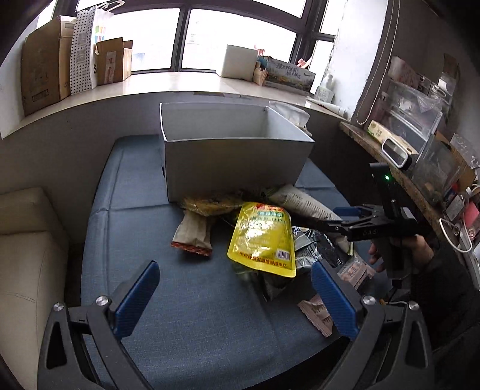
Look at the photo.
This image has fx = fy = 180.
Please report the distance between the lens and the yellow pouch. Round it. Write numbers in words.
Twenty-four centimetres.

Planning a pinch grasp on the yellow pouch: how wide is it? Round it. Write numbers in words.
Eight centimetres.

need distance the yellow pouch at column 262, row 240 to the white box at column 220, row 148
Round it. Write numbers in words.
Fifteen centimetres.

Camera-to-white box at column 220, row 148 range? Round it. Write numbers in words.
Twenty-seven centimetres.

